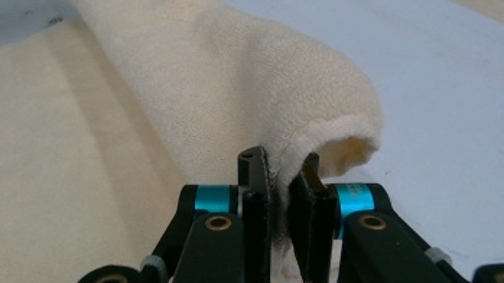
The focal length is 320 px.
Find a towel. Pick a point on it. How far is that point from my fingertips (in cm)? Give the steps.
Where the fingertips would meet: at (266, 179), depth: about 11.2 cm
Towel: at (239, 85), depth: about 15.8 cm
Forward = object depth - fingertip depth = 15.8 - 11.2 = 4.6 cm
Right of the fingertips: about -1.0 cm
Down from the fingertips: about -4.4 cm
Total distance = sqrt(forward^2 + right^2 + down^2) = sqrt(4.6^2 + (-1.0)^2 + (-4.4)^2) = 6.4 cm
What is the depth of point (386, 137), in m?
0.214
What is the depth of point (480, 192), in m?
0.186
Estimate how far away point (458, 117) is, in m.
0.219
